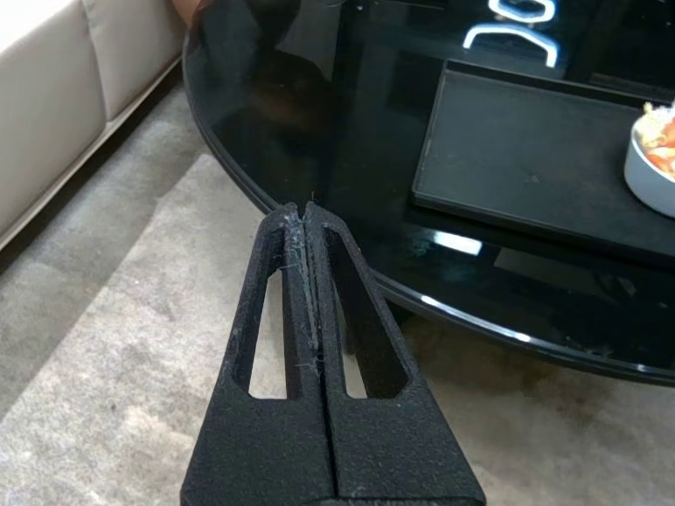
Depth of pixel <476, 9> from the viewer (centimetres)? Reply in plain English.

I'd say 83.3 centimeters.

Which is closer to where the photo was taken from, pixel <472, 220> or pixel <5, 292>? Reply in plain English.

It's pixel <472, 220>.

depth from camera for pixel <375, 45>
Answer in centimetres. Reply in plain English.

The camera is 73.8 centimeters from pixel <375, 45>.

Please tell me the depth of pixel <537, 380> as seen from the camera. Answer in centimetres. Reply in plain English.

About 94.3 centimeters.

Between pixel <254, 94> and pixel <95, 57>, which is at greater depth? Reply in plain English.

The farther one is pixel <95, 57>.

what is distance between pixel <537, 380> and pixel <254, 94>
Answer in centimetres. Reply in plain English.

Straight line: 63.0 centimeters.

